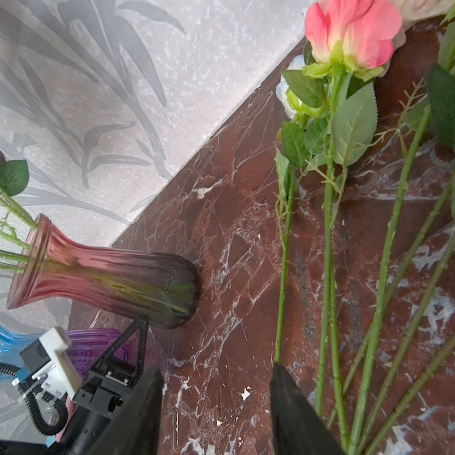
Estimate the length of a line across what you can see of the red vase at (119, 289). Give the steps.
Physical span ≈ 21.6 cm
Edge pixels: (27, 262), (193, 312)
Span in the image = sqrt((193 - 27)^2 + (312 - 262)^2) = 173 px
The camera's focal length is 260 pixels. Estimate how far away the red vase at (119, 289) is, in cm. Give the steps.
Distance = focal length * physical span / span in the image = 260 * 21.6 / 173 = 32.5 cm
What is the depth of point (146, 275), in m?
0.351
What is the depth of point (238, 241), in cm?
35.2
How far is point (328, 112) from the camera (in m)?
0.275
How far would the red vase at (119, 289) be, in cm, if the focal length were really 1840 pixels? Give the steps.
Distance = focal length * physical span / span in the image = 1840 * 21.6 / 173 = 229.7 cm
